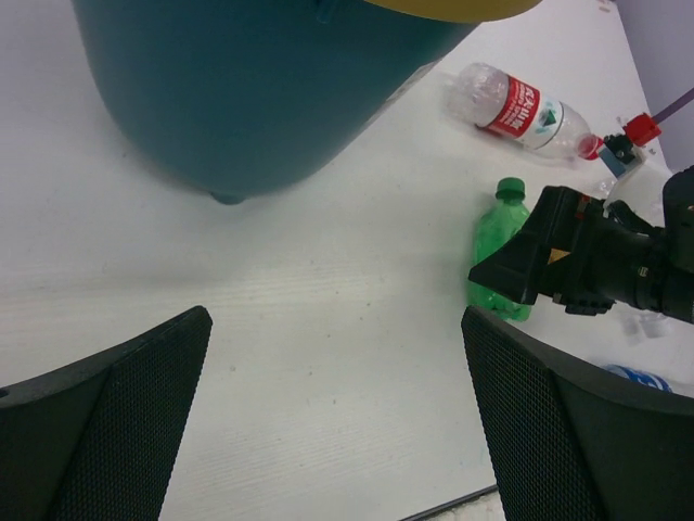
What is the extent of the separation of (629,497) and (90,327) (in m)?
0.33

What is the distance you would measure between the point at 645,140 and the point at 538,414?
35.0 centimetres

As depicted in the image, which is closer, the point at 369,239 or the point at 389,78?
the point at 389,78

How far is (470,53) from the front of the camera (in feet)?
1.81

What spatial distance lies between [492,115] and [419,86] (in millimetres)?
93

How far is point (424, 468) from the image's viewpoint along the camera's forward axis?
1.256 feet

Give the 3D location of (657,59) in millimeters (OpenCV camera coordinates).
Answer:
(550, -371, 758)

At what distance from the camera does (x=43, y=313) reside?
11.35 inches

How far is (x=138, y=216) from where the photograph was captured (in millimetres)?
329

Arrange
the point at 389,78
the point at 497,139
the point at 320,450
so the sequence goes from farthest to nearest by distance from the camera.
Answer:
the point at 497,139 → the point at 320,450 → the point at 389,78

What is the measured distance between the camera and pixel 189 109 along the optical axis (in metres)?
0.22

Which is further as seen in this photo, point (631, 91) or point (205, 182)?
point (631, 91)

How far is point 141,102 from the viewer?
235mm

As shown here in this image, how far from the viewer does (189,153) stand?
26.7cm

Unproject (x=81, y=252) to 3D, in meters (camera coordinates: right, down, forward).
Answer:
(-0.200, -0.008, 0.307)

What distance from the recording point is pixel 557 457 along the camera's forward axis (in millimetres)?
80

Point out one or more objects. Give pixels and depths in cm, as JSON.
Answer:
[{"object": "bin", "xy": [249, 87], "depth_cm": 19.2}]

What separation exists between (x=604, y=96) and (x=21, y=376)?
0.82m
